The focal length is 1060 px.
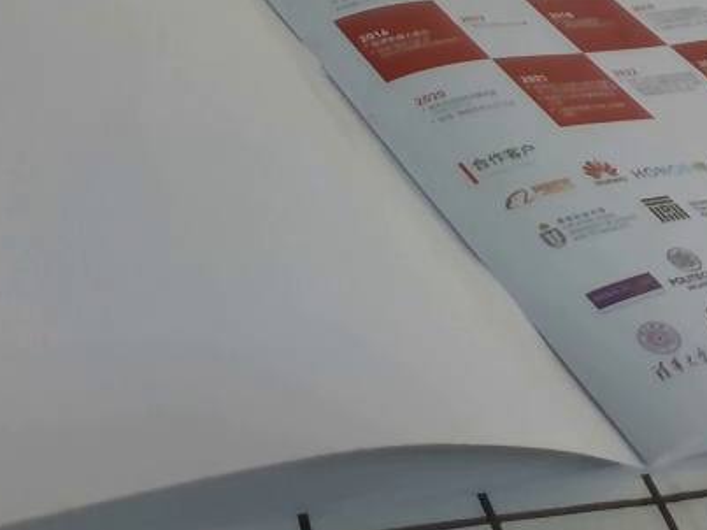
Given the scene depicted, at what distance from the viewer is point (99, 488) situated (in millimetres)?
244

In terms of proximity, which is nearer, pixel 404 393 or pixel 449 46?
pixel 404 393

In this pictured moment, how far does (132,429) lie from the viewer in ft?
0.830

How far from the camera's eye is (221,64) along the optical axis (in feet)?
1.226

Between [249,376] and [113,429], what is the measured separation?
3.5 cm

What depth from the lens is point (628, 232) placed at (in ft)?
1.134

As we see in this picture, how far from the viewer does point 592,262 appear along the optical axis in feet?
1.098

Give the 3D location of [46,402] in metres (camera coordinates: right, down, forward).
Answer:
(-0.074, 0.033, 0.260)

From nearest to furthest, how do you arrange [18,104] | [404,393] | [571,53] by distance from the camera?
[404,393]
[18,104]
[571,53]

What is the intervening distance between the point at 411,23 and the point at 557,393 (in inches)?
7.51

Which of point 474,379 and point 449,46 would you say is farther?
point 449,46

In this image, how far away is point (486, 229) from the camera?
0.350m

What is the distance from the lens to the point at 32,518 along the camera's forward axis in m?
0.242

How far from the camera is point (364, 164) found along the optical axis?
0.363 meters

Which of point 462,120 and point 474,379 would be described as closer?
point 474,379

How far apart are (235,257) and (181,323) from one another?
0.029 meters

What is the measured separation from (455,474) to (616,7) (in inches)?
10.60

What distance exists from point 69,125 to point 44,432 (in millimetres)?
116

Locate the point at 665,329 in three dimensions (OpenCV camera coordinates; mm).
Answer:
(93, 19, 314)

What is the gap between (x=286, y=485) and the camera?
0.893ft

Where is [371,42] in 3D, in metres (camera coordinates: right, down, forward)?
(0.007, -0.090, 0.427)

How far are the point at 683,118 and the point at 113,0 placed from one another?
219 mm

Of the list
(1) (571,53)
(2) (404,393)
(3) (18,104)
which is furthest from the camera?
(1) (571,53)
